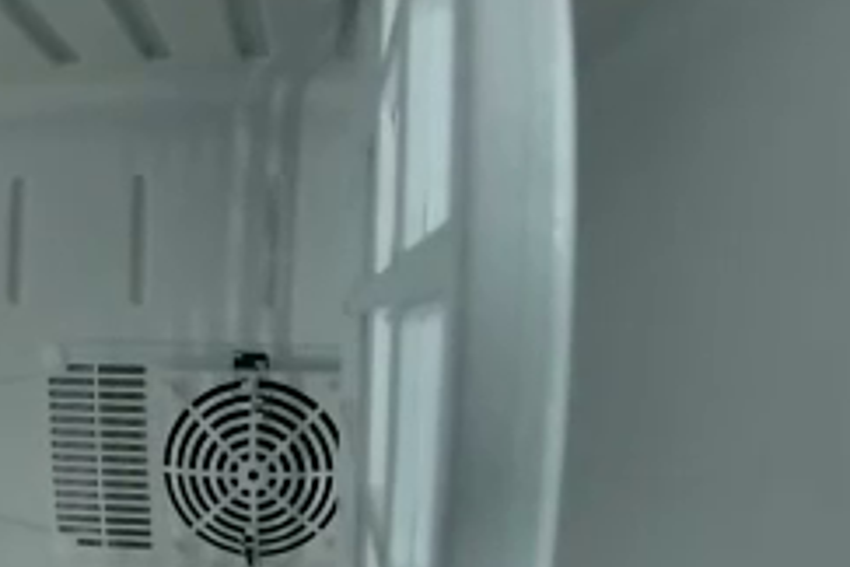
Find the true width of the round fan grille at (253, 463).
Roughly 3.3 inches.

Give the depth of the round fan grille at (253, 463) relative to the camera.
Roughly 8.8 inches.

